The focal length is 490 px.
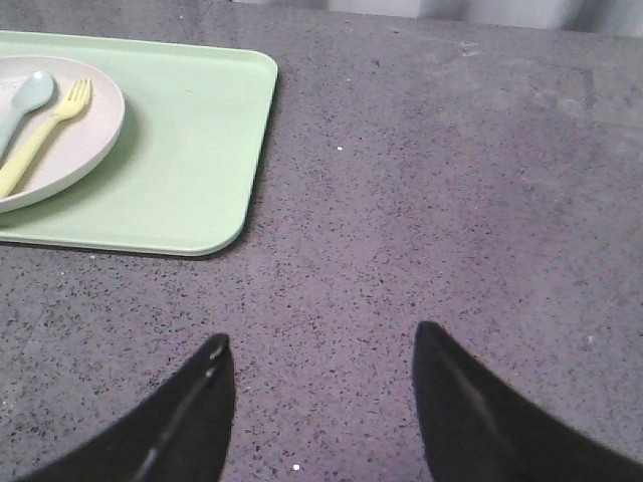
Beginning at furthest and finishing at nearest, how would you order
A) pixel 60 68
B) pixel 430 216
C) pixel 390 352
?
pixel 60 68, pixel 430 216, pixel 390 352

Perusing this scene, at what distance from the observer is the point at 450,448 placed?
0.088 metres

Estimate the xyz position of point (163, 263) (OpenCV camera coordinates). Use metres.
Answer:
(-0.106, 0.023, 0.338)

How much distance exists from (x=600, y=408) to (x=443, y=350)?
0.805 ft

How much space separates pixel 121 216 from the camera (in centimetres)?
36.2

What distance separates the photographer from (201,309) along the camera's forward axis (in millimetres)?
316

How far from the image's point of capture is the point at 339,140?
435 millimetres

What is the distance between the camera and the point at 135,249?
1.097 feet

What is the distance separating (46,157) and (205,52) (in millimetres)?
191

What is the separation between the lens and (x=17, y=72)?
46.2 cm

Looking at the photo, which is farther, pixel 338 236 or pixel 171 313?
pixel 338 236

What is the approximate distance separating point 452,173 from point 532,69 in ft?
0.666

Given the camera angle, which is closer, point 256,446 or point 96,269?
point 256,446

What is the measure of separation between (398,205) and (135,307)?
20.3 centimetres

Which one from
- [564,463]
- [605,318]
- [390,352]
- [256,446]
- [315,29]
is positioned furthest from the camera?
[315,29]

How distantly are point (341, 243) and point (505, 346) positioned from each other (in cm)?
12.7

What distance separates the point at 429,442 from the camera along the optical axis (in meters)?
0.102

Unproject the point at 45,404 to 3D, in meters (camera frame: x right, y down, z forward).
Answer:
(-0.149, 0.095, 0.272)

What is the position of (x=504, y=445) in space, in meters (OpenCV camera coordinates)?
(0.025, 0.029, 0.067)

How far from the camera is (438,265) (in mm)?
348

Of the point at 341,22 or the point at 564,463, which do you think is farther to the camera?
the point at 341,22

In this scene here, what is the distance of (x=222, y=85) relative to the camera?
1.568 ft

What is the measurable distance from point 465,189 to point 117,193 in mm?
273
